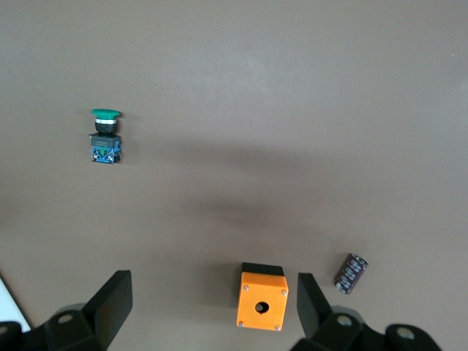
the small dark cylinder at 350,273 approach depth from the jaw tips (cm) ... 28.4
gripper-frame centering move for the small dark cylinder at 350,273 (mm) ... right by 203; down by 133
